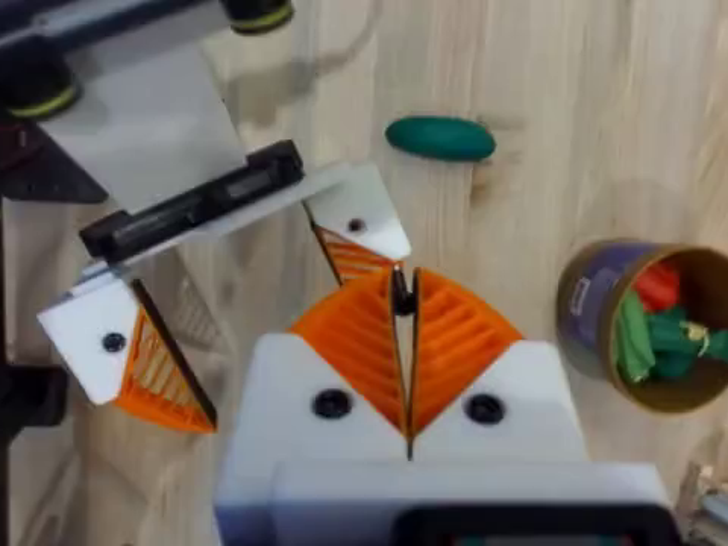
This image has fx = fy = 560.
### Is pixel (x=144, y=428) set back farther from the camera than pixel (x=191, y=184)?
Yes

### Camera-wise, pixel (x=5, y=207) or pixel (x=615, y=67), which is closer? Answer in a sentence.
Looking at pixel (x=5, y=207) and pixel (x=615, y=67), the camera sits closer to pixel (x=5, y=207).

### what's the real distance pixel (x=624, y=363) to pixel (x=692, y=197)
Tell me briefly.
Straight-line distance, pixel (x=624, y=363) to pixel (x=692, y=197): 20.3 cm.

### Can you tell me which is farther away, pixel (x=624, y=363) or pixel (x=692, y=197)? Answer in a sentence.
Ranking pixel (x=624, y=363) and pixel (x=692, y=197) by depth, the farther comes out as pixel (x=692, y=197).

